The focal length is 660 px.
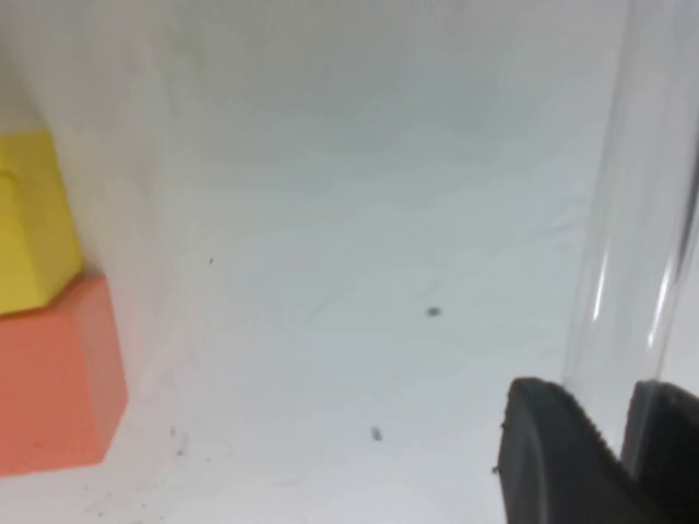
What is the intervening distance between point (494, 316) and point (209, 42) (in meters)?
0.110

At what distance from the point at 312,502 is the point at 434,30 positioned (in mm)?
146

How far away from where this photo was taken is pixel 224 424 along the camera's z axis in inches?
7.98

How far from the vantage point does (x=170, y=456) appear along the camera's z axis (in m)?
0.205

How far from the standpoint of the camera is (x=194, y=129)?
0.173 meters

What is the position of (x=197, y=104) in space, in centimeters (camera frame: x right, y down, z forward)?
(-3.8, -4.3, 17.1)

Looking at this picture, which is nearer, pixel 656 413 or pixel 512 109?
pixel 656 413

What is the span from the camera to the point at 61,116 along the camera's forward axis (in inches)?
6.84

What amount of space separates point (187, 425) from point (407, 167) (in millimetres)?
102

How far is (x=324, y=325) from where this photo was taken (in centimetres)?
19.5

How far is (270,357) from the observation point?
19.7 centimetres

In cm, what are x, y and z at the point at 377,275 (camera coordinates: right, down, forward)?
(1.0, 0.1, 19.2)

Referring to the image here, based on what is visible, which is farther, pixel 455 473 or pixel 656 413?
pixel 455 473

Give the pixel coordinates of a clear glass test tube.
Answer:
[642,217]

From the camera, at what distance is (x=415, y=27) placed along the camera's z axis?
0.173m

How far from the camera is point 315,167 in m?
0.182

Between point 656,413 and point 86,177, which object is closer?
point 656,413

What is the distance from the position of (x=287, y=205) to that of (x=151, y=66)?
0.050 meters
